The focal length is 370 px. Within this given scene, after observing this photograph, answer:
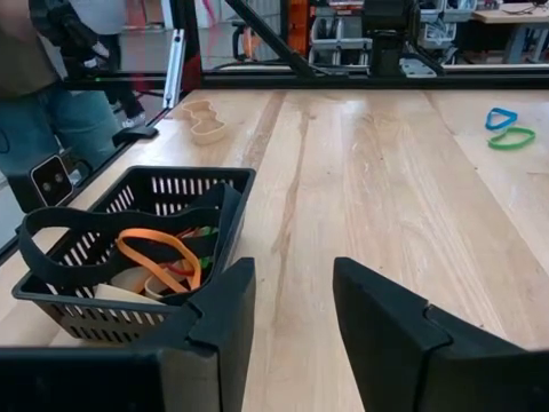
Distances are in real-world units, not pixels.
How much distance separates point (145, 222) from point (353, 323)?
211mm

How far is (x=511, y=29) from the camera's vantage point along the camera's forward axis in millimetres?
2039

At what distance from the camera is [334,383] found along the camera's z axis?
20.6cm

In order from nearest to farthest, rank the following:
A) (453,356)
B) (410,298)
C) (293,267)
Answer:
(453,356) < (410,298) < (293,267)

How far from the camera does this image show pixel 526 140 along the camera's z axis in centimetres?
46.0

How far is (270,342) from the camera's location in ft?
0.75

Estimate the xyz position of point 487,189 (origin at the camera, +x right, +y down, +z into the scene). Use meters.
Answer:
(0.210, -0.016, 0.375)

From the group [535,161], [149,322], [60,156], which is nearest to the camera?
[149,322]

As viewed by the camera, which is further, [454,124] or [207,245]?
[454,124]

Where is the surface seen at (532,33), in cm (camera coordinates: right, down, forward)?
(138.0, -92.4, 203.9)

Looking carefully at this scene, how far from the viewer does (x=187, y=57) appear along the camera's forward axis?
660 millimetres

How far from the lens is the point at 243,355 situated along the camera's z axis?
80 millimetres

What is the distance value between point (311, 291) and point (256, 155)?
22.9 cm

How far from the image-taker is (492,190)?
37.2cm

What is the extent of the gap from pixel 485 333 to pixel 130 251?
23.0 cm

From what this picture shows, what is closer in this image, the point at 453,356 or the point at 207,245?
the point at 453,356

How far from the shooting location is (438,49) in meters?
1.95

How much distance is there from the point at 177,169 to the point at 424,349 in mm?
275

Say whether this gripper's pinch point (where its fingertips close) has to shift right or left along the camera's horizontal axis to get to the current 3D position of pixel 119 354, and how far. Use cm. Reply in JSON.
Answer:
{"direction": "left", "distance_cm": 2.0}

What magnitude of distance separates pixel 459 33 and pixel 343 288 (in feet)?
7.72

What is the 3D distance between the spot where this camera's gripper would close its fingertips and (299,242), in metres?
0.20

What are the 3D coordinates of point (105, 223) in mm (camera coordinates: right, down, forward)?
(-118, 12, 251)

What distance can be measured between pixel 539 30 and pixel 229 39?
2640mm

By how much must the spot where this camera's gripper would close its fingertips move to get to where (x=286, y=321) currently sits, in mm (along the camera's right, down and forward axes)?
(2, 56, 133)

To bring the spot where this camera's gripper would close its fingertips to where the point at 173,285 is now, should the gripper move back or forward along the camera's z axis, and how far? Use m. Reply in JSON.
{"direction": "forward", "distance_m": 0.132}

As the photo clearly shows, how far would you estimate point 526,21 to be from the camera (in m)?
1.83

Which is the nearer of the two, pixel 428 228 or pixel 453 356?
pixel 453 356
